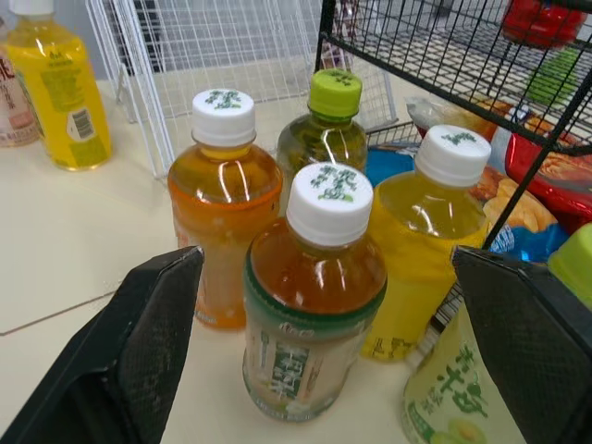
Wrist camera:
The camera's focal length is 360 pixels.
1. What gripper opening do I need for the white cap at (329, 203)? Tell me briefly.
The width of the white cap at (329, 203) is 3.0 cm.
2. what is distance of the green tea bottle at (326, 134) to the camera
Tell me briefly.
The distance between the lens and the green tea bottle at (326, 134) is 21.9 cm.
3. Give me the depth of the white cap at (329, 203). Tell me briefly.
In this image, the depth of the white cap at (329, 203) is roughly 12.9 cm.
